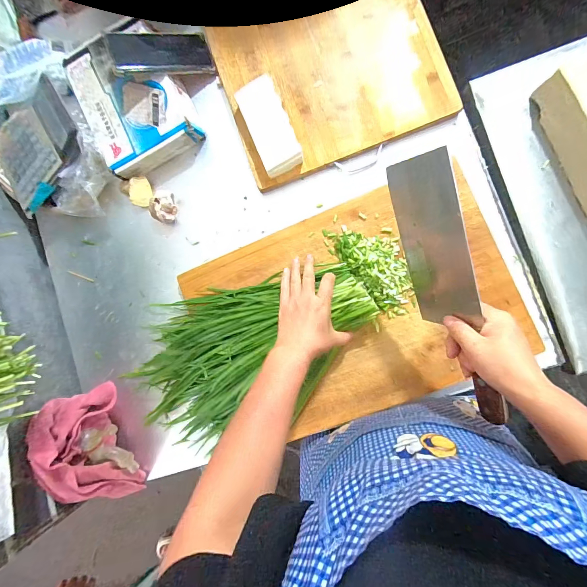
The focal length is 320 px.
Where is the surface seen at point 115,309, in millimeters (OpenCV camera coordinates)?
(-339, 31, 606)

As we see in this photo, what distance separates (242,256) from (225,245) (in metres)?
0.04

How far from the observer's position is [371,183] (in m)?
0.53

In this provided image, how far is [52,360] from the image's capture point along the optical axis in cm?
59.9

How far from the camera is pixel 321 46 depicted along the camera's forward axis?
53.5cm

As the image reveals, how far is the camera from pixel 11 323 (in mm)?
540

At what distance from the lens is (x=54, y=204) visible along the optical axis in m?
0.56

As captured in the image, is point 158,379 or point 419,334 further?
point 158,379

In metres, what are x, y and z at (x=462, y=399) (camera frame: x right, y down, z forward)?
(0.248, 0.156, 0.466)

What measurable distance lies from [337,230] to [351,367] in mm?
223

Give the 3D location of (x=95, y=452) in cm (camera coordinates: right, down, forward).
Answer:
(-31.7, 25.4, 50.9)

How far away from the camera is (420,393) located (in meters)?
0.49

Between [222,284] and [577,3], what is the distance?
6.260ft

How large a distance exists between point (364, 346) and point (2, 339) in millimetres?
476

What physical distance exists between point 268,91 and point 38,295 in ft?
1.83

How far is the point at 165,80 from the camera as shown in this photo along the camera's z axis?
1.776 ft

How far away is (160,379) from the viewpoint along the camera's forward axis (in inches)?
22.40

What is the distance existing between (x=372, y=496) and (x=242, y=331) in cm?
33.6

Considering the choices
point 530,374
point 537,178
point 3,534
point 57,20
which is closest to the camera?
point 530,374

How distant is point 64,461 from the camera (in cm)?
46.4

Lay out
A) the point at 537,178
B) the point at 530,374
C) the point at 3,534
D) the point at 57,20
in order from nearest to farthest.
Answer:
the point at 530,374 < the point at 3,534 < the point at 537,178 < the point at 57,20

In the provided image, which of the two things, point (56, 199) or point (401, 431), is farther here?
point (56, 199)

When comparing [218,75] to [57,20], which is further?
[57,20]
